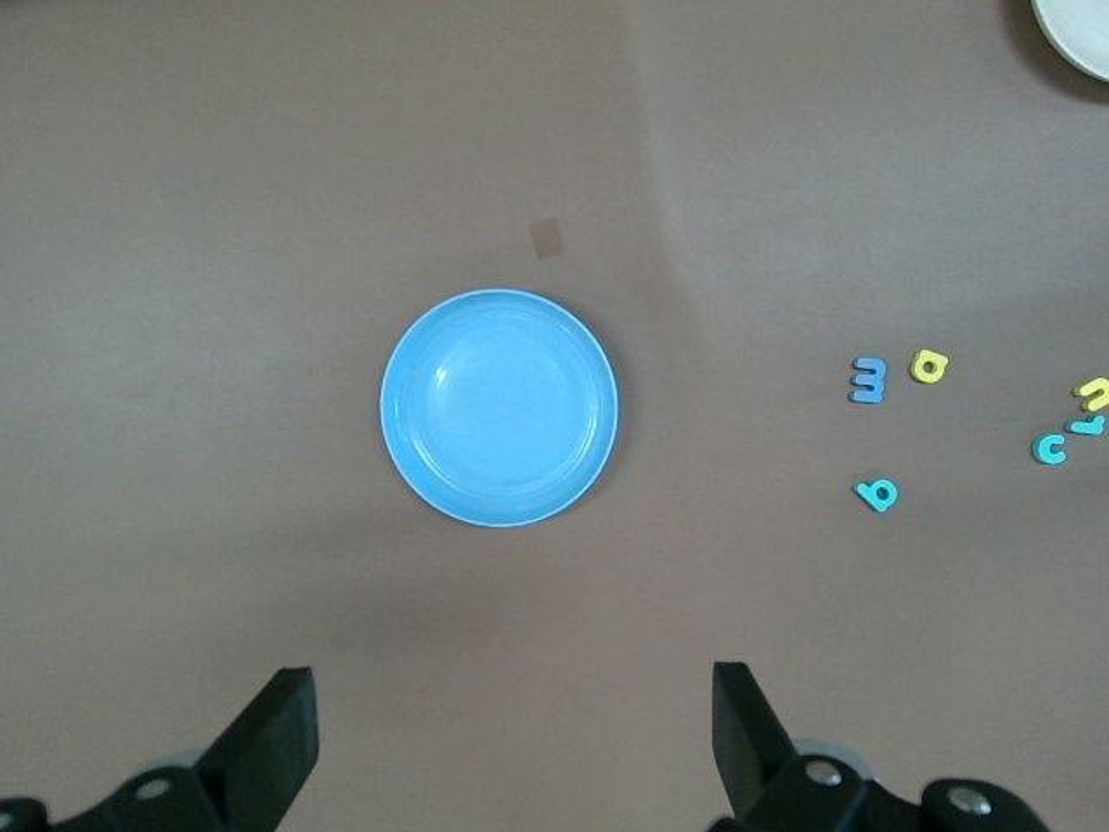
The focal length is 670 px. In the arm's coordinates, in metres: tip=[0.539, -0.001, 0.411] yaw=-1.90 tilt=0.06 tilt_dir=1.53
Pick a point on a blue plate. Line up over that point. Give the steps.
Blue plate: at (498, 389)
Going straight down, the gripper lands at: (576, 445)
Error right in the image ≈ -0.065 m
Error up in the image ≈ 0.049 m
Image right, in the arm's axes = (cos(yaw), sin(yaw)) = (cos(-1.90), sin(-1.90)) = (-0.323, -0.946)
Image up, in the arm's axes = (-sin(yaw), cos(yaw)) = (0.946, -0.323)
Move = error right × image right + error up × image up = -0.065 × (-0.323, -0.946) + 0.049 × (0.946, -0.323) = (0.067, 0.046) m
New position = tip + move = (0.539, -0.001) + (0.067, 0.046) = (0.606, 0.045) m
Distance to move = √(0.067² + 0.046²) = 0.081 m
Already lined up (within 0.02 m)? 0.081 ≥ 0.02, so no
